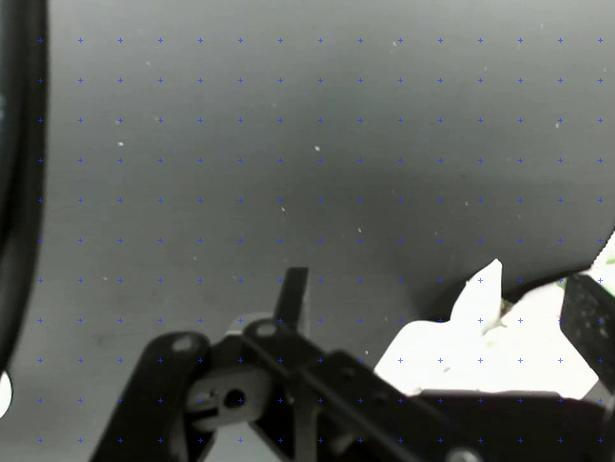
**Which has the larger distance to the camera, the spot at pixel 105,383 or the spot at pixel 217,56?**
The spot at pixel 105,383

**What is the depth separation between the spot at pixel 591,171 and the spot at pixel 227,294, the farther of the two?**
About 5.3 centimetres

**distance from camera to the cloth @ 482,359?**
About 30.7 centimetres

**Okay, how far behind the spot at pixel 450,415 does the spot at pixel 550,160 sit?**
About 19.5 centimetres

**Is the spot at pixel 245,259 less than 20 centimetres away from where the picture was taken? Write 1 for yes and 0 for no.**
0

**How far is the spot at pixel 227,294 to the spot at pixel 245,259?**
About 3.1 centimetres

